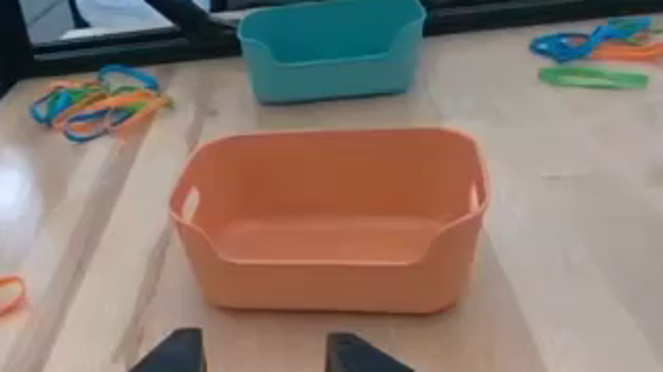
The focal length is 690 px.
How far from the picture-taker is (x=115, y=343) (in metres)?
0.333

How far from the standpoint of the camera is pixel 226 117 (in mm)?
588

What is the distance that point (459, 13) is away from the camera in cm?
73.6

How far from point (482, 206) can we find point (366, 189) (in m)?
0.101

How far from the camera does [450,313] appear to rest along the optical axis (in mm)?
347

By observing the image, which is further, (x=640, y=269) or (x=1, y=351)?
(x=640, y=269)

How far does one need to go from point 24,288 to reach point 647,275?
0.333 metres

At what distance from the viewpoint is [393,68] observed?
0.586 m

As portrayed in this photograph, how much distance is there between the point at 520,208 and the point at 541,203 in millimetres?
13

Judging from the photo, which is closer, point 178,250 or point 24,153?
point 178,250

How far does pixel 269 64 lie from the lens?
577 millimetres

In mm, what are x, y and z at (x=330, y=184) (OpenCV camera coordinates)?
(-2, 0, 410)

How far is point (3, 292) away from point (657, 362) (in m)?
0.334

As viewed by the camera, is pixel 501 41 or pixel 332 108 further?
pixel 501 41

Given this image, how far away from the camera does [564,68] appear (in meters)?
0.620

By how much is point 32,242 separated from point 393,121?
0.937ft

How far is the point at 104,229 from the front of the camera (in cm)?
43.3

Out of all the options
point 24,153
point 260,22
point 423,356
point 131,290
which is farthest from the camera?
point 260,22

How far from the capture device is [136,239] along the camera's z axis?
1.380ft

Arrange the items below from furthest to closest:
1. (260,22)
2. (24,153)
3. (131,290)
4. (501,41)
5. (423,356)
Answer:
(501,41)
(260,22)
(24,153)
(131,290)
(423,356)

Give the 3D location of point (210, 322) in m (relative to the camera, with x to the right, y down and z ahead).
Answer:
(-0.063, 0.070, 0.346)

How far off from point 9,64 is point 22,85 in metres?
0.028

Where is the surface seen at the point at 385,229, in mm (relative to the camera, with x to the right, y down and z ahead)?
(29, 25, 407)
